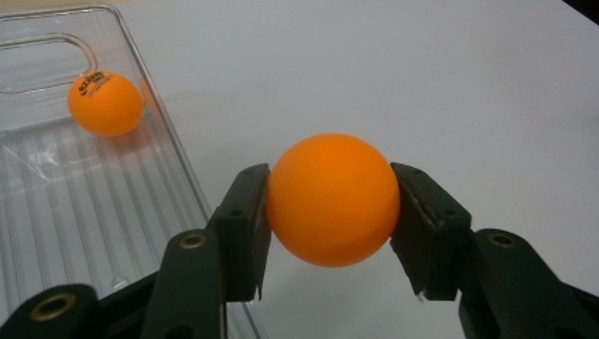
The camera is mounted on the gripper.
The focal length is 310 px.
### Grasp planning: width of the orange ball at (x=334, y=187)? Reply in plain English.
For the orange ball at (x=334, y=187), the width is 35 mm.

